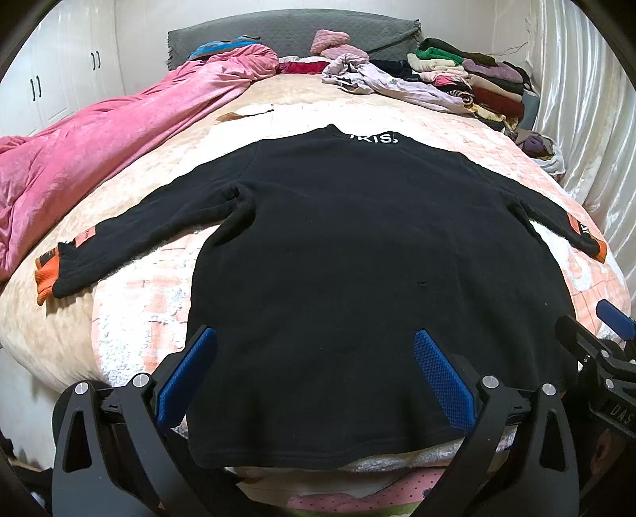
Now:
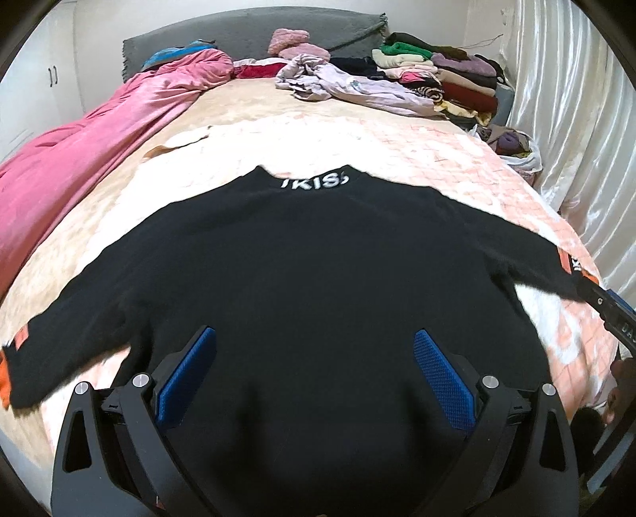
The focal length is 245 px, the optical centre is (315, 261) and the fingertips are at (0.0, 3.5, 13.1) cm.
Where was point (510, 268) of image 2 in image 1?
[523, 204]
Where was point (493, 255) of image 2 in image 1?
[509, 194]
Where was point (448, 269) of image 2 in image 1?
[474, 196]
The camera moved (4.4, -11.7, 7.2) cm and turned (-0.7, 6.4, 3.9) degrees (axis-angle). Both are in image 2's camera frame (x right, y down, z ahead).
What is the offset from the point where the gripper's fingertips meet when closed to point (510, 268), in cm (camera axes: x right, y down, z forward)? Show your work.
Same point in image 1: (523, 204)
Lens distortion: too large to triangulate
Depth by eye ≈ 21.9 cm
Right of the camera ≈ 22.8 cm
Down from the camera ≈ 0.8 cm
Offset = (right, down, depth) - fingertips = (22.8, 0.8, 21.9) - (0.0, 3.5, 13.1) = (22.8, -2.7, 8.8) cm
Would closing now pinch that exact spot? no
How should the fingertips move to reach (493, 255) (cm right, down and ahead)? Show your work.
Same point in image 1: (509, 194)
Lens distortion: too large to triangulate
Depth by eye ≈ 23.6 cm
Right of the camera ≈ 21.3 cm
Down from the camera ≈ -0.8 cm
Offset = (right, down, depth) - fingertips = (21.3, -0.8, 23.6) - (0.0, 3.5, 13.1) = (21.3, -4.3, 10.5) cm
Would closing now pinch that exact spot? no
